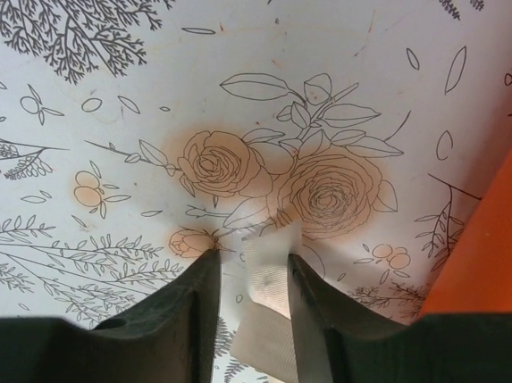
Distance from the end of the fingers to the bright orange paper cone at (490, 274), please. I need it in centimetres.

8.5 cm

